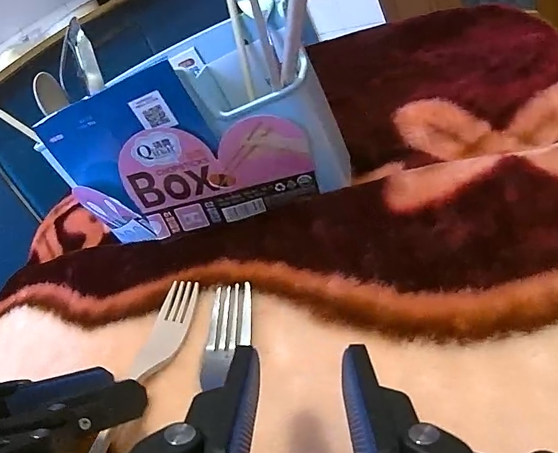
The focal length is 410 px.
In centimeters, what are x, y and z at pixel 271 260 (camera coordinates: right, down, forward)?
(-0.4, 1.8, 21.5)

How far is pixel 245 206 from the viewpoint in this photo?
0.253 m

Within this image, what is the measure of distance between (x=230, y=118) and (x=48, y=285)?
0.741 ft

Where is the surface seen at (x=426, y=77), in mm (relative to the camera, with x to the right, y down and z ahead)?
(118, -123, 304)

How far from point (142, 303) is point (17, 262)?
62.8 centimetres

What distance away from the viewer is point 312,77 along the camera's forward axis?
0.747ft

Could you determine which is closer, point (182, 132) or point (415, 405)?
point (415, 405)

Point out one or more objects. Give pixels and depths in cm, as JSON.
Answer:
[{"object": "white fork", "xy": [163, 338], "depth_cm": 20.4}, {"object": "kitchen counter", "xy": [15, 70], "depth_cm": 63.6}, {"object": "metal fork", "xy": [227, 331], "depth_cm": 18.9}]

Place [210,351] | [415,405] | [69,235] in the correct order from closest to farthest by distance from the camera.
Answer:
[415,405]
[210,351]
[69,235]

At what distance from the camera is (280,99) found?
0.684 ft

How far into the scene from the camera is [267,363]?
16.8 centimetres

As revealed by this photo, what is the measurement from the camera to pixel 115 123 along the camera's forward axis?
0.217 metres

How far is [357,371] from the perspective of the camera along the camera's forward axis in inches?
4.10

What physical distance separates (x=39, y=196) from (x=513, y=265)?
0.818 meters

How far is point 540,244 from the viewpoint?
0.491 ft

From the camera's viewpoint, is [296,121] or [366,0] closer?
[296,121]

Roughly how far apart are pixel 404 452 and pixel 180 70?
19.1 centimetres

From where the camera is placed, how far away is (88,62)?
27.0cm
